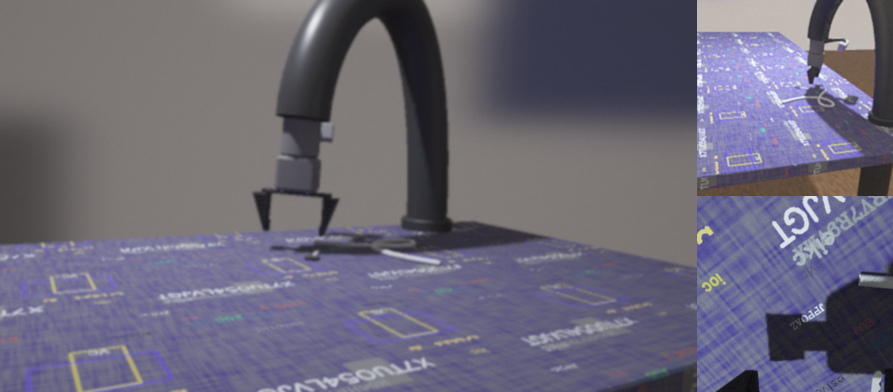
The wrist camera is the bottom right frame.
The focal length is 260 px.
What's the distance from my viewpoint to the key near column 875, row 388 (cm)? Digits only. 16.4
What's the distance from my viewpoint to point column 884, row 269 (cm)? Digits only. 14.4
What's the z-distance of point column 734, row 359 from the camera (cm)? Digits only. 17.4
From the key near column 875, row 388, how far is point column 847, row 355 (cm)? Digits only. 2.7
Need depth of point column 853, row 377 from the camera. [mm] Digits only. 167
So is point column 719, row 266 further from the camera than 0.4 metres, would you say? No
